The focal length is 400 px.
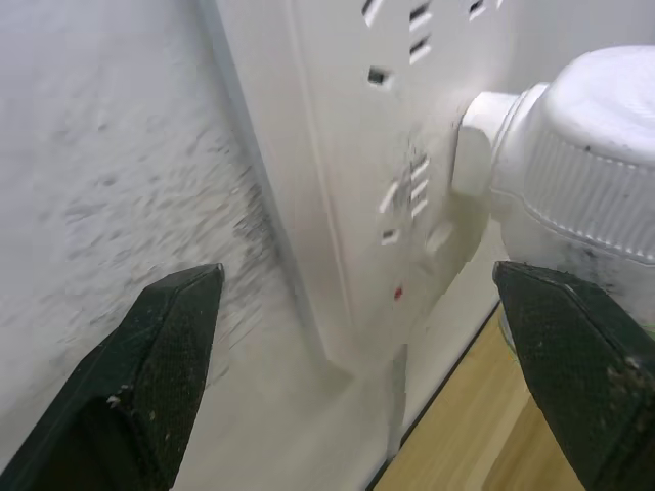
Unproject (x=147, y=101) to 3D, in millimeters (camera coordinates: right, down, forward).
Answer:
(-33, -26, 75)

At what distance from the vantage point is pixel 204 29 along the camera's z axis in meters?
0.07

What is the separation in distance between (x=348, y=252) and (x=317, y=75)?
0.165 feet

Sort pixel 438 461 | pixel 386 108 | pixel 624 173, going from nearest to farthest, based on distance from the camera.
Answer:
pixel 624 173 → pixel 386 108 → pixel 438 461

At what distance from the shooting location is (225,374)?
12.0 centimetres

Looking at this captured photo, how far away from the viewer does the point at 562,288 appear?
0.245 feet

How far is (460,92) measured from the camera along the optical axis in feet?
0.38

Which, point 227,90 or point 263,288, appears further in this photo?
point 263,288

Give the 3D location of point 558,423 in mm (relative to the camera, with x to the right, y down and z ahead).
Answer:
(43, 34, 74)

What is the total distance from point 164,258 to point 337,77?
0.182 feet

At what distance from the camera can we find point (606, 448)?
62 mm

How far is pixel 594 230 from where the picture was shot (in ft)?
0.27

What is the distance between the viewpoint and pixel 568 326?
71mm

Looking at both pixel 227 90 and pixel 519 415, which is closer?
pixel 227 90

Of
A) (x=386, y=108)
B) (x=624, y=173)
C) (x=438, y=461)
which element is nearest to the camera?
(x=624, y=173)

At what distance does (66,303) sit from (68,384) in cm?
2.8

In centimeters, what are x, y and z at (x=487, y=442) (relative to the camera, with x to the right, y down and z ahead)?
(11.7, 14.5, 28.7)

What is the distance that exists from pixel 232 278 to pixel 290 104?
4.7 centimetres

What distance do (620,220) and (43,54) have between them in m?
0.11

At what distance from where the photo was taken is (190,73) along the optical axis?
77 millimetres

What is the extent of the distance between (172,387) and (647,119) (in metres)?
0.10

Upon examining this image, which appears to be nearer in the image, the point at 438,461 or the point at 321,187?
the point at 321,187

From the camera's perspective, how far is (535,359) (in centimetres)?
8.1
